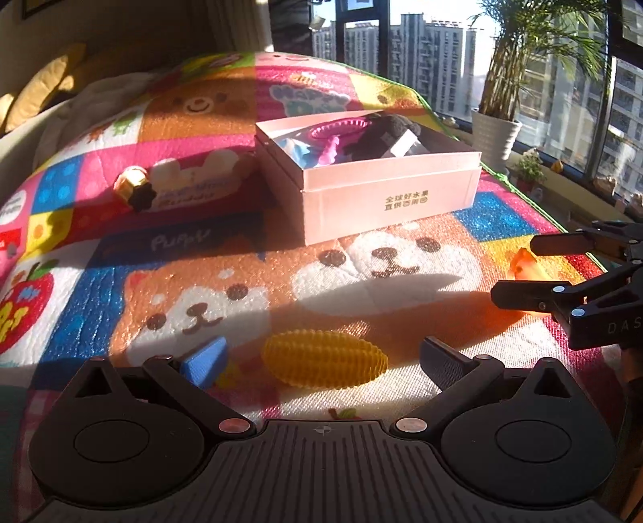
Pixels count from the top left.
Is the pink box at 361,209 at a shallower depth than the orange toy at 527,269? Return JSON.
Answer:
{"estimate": false}
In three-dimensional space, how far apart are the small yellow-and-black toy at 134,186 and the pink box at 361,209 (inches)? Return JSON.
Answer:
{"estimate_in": 10.3}
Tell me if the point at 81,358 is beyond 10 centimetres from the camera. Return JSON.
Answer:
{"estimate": true}
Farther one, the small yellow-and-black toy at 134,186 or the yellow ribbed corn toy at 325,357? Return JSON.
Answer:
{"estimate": "small yellow-and-black toy"}
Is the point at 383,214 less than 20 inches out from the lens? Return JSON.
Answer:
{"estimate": true}
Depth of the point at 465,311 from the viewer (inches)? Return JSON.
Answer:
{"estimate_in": 7.7}
